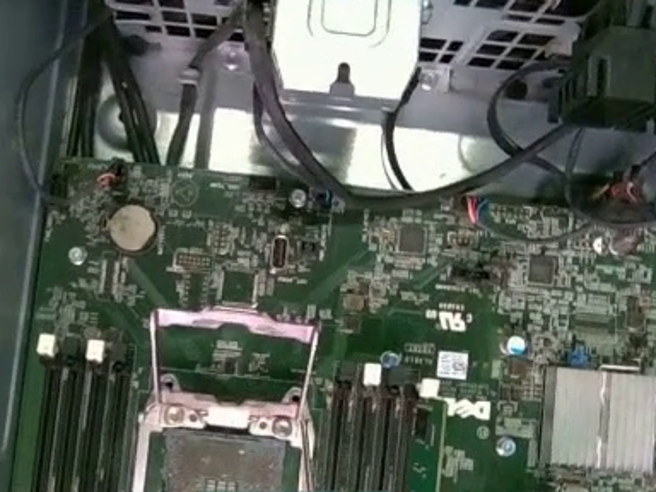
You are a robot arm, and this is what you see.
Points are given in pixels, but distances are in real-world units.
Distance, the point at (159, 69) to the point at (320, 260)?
approximately 12.1cm
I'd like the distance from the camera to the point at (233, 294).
approximately 29.4cm
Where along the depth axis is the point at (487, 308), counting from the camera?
approximately 30.5cm
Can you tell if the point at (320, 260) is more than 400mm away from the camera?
no
